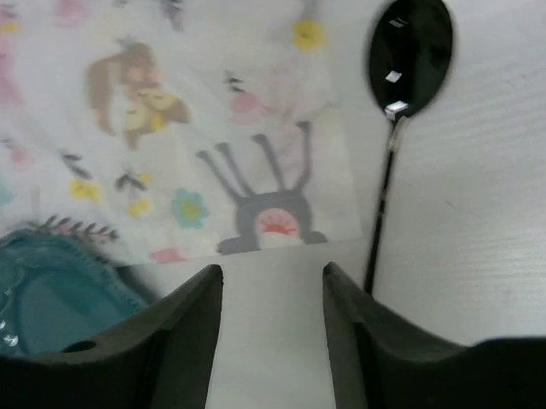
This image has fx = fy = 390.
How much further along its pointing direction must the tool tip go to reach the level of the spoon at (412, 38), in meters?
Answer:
About 0.103 meters, forward only.
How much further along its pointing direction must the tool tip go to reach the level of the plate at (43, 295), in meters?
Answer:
About 0.082 meters, forward only.
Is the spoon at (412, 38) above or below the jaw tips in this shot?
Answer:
In the shot, the spoon at (412, 38) is above the jaw tips.
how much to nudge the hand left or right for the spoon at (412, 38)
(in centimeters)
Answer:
About 6.6 centimeters right.
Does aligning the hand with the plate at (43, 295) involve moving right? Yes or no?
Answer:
No
